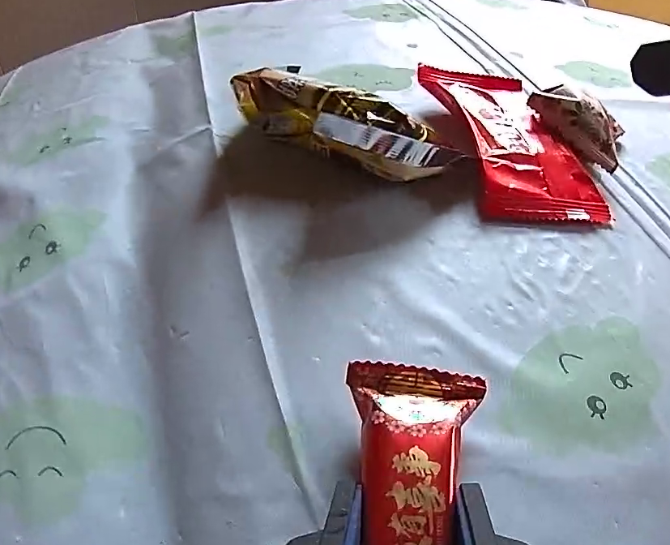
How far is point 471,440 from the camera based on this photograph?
13.1cm

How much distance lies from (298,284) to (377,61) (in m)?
0.19

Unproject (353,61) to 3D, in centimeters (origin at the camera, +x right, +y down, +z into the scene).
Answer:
(0.8, -13.4, 29.6)

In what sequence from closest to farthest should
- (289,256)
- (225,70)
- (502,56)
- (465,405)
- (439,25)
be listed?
(465,405) → (289,256) → (225,70) → (502,56) → (439,25)

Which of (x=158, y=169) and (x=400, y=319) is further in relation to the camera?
(x=158, y=169)

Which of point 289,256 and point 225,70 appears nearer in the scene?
point 289,256

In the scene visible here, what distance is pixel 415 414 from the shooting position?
116 mm

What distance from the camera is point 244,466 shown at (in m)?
0.13

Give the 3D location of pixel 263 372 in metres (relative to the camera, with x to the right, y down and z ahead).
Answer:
(-0.022, 0.030, 0.148)

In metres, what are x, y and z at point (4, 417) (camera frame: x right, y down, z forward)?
(-0.117, 0.043, 0.141)

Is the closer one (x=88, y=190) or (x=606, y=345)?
(x=606, y=345)

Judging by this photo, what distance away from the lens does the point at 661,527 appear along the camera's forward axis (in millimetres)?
107

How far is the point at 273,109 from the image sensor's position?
0.20 meters

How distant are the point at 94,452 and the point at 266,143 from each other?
15.4cm

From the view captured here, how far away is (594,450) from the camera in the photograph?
0.13m

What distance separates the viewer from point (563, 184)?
20.0 cm

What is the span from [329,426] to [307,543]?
1.98 inches

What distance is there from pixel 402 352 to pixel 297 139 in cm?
11.5

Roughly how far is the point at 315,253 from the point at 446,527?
0.11 meters

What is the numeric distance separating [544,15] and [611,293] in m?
0.35

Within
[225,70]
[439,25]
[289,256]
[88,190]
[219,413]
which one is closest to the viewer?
[219,413]

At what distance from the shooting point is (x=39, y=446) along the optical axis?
134mm

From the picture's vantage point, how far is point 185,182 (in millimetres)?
214
